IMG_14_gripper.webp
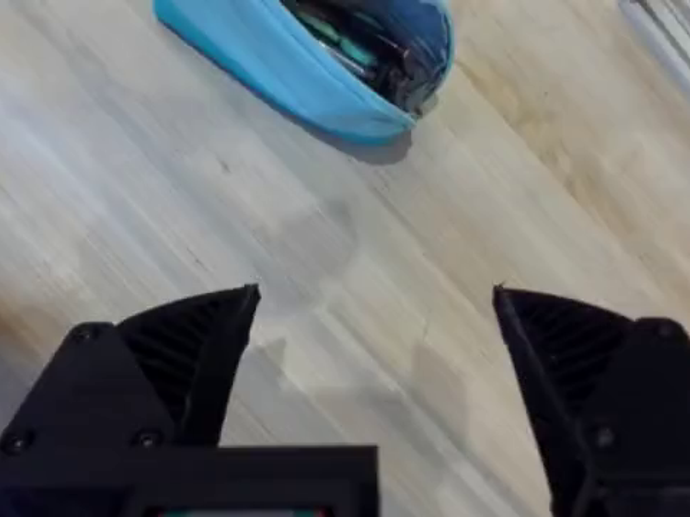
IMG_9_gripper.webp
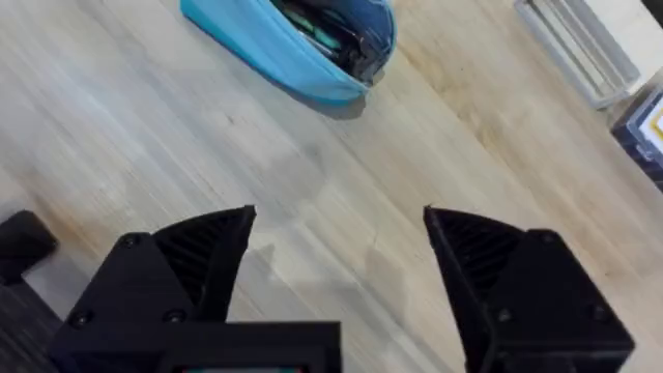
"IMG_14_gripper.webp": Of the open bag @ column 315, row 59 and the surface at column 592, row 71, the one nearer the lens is the open bag @ column 315, row 59.
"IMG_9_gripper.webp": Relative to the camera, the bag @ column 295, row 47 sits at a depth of 34.6 cm.
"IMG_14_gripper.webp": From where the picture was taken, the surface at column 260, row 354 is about 39.4 cm away.
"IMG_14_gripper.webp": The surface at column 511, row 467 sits 41.1 cm from the camera.
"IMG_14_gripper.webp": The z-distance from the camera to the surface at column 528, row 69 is 46.5 cm.
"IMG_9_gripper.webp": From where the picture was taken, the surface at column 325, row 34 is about 41.3 cm away.
